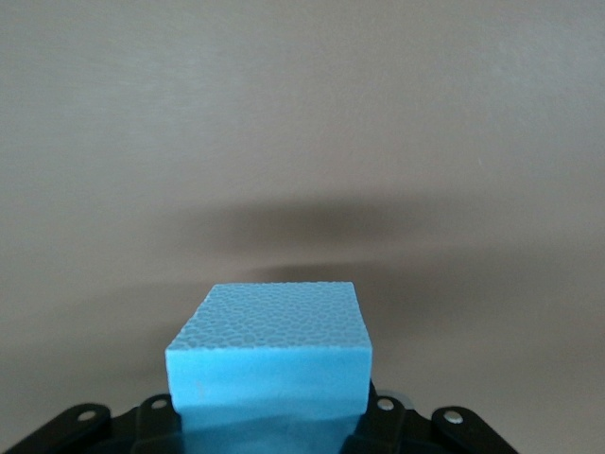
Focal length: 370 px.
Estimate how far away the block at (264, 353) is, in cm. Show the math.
Real span: about 5.7 cm
Endpoints: (166, 359), (370, 347)
Apparent span = sqrt((370 - 166)^2 + (359 - 347)^2) = 204 px
Distance = focal length * real span / apparent span = 370 * 5.7 / 204 = 10.3 cm
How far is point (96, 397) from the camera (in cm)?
23.1
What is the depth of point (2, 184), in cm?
19.5
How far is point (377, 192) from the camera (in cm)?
22.4
